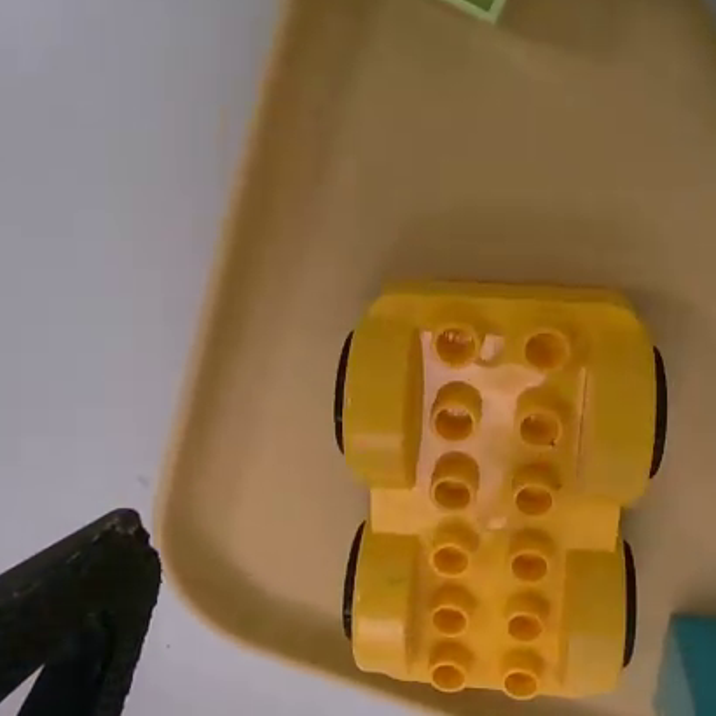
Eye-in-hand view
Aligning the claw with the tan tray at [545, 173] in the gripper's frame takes 1.8 cm to the right and 3.5 cm up.
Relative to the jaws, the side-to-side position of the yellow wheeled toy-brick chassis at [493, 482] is 0.7 cm to the right.
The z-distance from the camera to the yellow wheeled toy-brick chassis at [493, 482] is 14.0 cm.
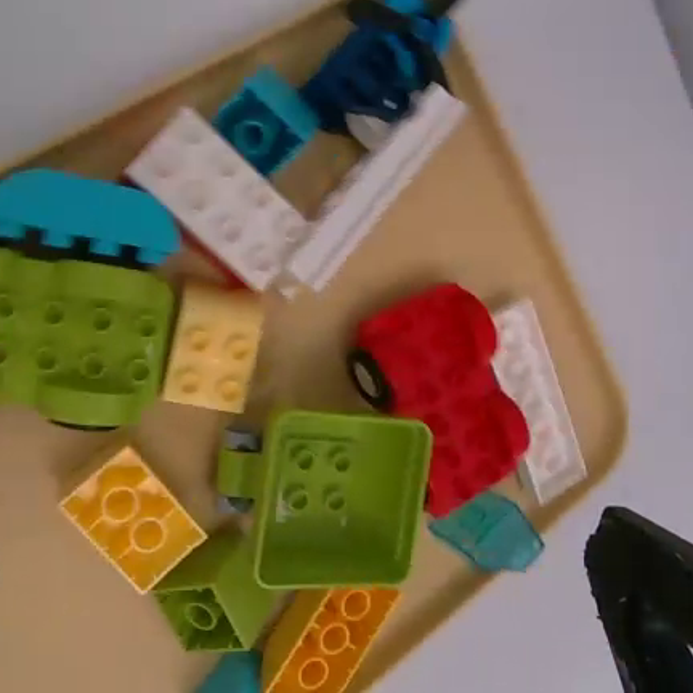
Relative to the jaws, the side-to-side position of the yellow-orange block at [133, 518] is 5.7 cm to the left.
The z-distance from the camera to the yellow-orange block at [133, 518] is 23.5 cm.
